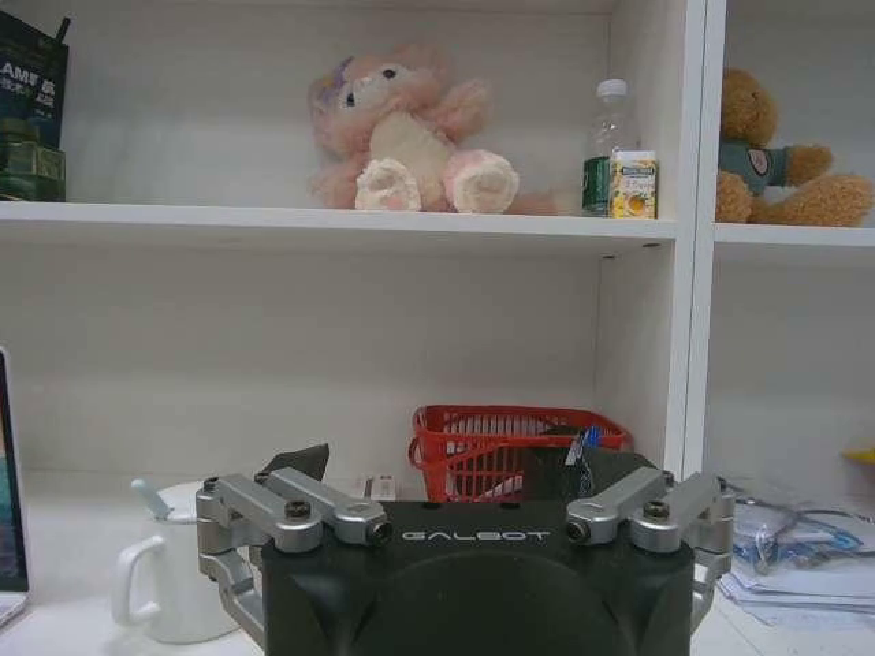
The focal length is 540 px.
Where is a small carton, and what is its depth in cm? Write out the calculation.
Pixel: (633, 167)
Endpoints: (611, 183), (654, 185)
Apparent size = sqrt((654 - 611)^2 + (185 - 183)^2) = 43 px
Real size ≈ 4.5 cm
Depth = focal length * real size / apparent size = 540 * 4.5 / 43 = 56.5 cm
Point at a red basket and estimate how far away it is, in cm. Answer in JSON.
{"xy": [466, 447], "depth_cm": 59.5}
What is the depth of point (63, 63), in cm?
73.3
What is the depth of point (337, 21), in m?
0.739
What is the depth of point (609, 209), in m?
0.595
